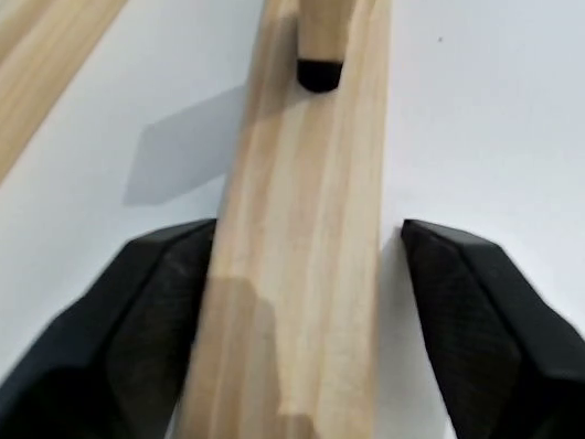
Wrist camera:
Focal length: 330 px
For this photo, is pixel (295, 359) or pixel (413, 282) closer to the camera?
Pixel (295, 359).
Give me the range from the camera to pixel (424, 277). Round it.
Approx. 3 inches.
Compute the depth of pixel (159, 169) in camera coordinates. Round it.
Approx. 4 inches.
Which is further into the scene, pixel (352, 291) or pixel (440, 57)?
Pixel (440, 57).
Can you tell how far pixel (308, 341) is from the camera? Round it.
Approx. 3 inches.
